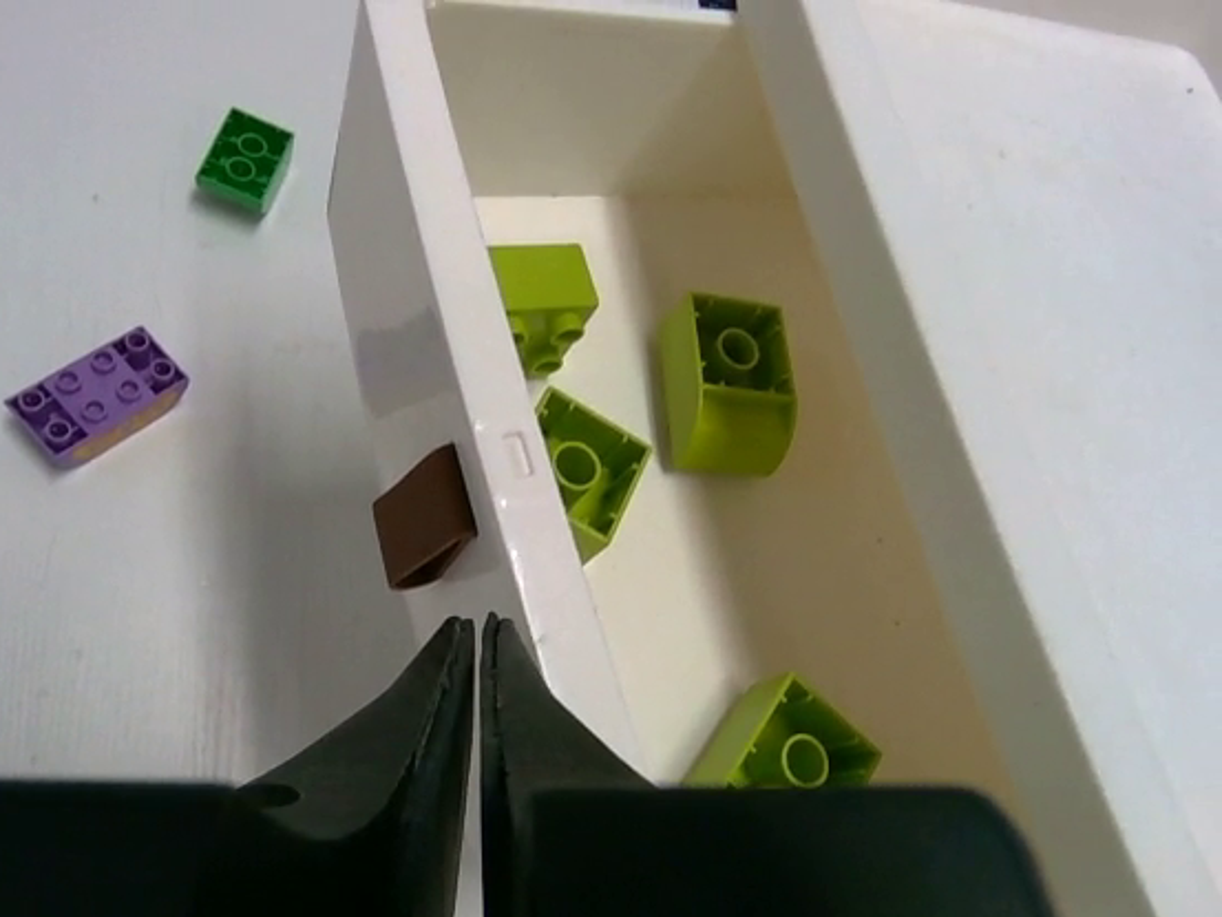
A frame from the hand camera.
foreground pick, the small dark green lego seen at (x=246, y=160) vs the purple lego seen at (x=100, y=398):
purple lego
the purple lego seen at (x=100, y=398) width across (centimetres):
4
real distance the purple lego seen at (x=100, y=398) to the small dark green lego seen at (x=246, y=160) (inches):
6
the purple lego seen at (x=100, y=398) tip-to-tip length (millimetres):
61
